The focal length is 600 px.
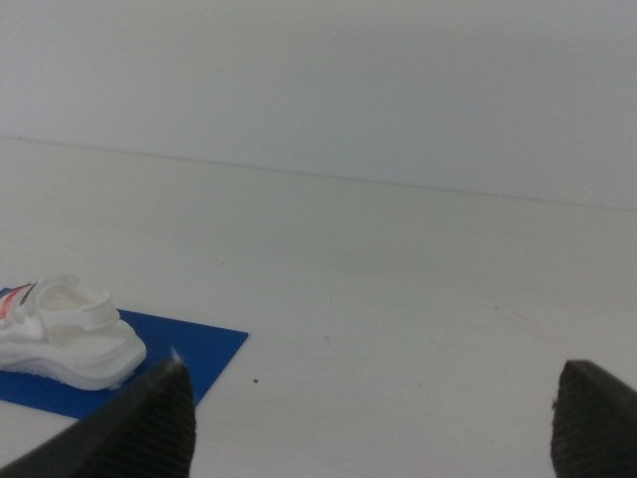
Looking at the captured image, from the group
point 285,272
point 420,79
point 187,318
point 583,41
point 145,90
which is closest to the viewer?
point 187,318

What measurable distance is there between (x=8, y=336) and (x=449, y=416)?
26.2 centimetres

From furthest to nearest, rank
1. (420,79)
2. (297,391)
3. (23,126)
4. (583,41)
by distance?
(23,126)
(420,79)
(583,41)
(297,391)

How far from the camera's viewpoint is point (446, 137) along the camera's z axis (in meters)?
0.612

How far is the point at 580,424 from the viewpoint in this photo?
0.106 m

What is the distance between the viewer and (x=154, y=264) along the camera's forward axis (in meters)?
0.493

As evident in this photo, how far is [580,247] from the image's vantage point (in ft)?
1.718

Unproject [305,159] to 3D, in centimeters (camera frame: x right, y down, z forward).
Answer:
(-1.4, -8.8, 67.0)

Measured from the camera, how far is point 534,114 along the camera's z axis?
578 mm

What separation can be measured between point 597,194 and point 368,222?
0.772ft

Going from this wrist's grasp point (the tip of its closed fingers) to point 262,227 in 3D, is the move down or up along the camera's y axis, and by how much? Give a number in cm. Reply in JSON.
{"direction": "up", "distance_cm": 4.3}

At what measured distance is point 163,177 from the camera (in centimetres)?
66.1

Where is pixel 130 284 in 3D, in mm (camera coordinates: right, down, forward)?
(-144, 35, 465)

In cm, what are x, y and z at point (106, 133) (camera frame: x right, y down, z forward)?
(-25.3, -12.6, 73.0)

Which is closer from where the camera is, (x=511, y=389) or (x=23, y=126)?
(x=511, y=389)

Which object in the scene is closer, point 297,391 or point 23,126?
point 297,391

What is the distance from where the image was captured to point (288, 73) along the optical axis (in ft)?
2.073

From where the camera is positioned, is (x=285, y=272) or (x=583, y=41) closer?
(x=285, y=272)

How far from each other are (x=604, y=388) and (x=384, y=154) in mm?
552

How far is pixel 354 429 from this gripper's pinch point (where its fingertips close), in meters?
0.223

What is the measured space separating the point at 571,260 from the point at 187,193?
375mm

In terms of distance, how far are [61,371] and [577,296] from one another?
1.184 ft

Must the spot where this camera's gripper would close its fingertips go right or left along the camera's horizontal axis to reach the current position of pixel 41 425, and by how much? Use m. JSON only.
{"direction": "left", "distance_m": 0.162}

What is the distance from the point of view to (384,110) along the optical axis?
61.9 centimetres

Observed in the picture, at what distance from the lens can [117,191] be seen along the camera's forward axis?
0.625m

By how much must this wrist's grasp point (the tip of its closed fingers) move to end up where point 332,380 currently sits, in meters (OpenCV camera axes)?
(-0.002, 0.054, 0.248)

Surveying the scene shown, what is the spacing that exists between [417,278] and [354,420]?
0.167m
